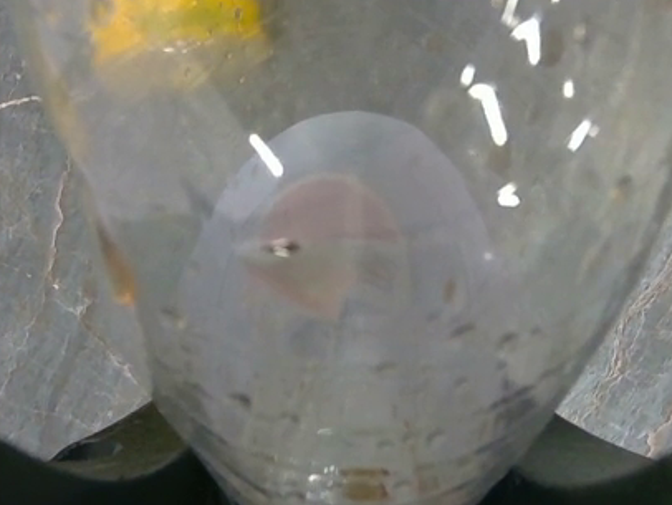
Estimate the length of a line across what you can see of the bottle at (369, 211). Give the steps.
Real size ~ 25.6 cm
Opposite edges: (90, 211), (666, 211)
Apparent size = 666 - 90 = 576 px
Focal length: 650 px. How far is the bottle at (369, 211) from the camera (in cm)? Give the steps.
Depth = focal length * real size / apparent size = 650 * 25.6 / 576 = 28.9 cm
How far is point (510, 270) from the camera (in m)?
0.280
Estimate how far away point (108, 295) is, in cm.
30.5
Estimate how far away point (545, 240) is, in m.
0.279
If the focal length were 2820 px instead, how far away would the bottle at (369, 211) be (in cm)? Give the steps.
Depth = focal length * real size / apparent size = 2820 * 25.6 / 576 = 125.3 cm
